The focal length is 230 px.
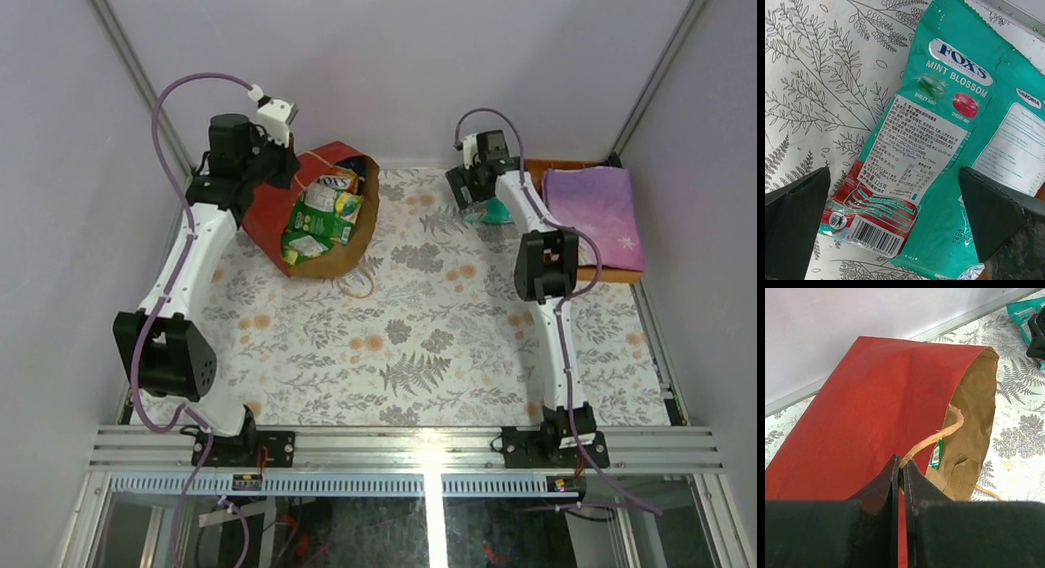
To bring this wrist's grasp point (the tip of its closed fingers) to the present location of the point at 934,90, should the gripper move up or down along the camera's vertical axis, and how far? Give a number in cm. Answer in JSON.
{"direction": "up", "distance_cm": 4.9}

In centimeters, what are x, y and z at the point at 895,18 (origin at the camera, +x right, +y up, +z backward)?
(-0.6, 7.8, -14.6)

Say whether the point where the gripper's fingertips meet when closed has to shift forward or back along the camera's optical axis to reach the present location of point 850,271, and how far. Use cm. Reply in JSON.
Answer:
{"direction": "forward", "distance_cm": 2.6}

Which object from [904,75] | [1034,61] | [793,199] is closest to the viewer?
[793,199]

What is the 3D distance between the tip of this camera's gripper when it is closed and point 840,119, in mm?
50

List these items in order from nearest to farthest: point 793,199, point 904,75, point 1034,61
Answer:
point 793,199, point 904,75, point 1034,61

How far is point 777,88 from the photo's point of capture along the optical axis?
0.140 m

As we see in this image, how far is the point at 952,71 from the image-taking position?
13.7cm

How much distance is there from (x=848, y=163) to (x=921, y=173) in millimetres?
52

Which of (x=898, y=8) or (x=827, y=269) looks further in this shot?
(x=827, y=269)

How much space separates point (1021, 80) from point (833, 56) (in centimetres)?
12.4

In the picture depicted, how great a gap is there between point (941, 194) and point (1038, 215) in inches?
3.30

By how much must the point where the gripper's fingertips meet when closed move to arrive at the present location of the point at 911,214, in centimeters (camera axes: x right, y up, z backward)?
(1.1, -2.9, -0.2)

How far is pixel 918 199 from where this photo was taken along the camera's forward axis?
14.8cm

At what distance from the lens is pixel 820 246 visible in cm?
16.6

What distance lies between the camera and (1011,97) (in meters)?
0.148

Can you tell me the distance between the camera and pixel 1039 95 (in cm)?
16.2

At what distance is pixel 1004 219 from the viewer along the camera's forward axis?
89mm

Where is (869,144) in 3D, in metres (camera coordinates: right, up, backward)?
(-0.022, -0.003, -0.141)

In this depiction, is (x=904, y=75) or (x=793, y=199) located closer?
(x=793, y=199)

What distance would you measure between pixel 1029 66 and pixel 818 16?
0.468 feet

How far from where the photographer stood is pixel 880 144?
0.458 ft

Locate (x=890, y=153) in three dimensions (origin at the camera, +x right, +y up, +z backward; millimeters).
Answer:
(-9, -8, -140)

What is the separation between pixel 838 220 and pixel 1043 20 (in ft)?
0.668

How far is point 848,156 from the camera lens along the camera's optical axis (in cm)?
15.7

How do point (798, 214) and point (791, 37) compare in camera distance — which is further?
point (791, 37)

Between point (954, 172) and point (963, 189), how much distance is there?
0.037 feet
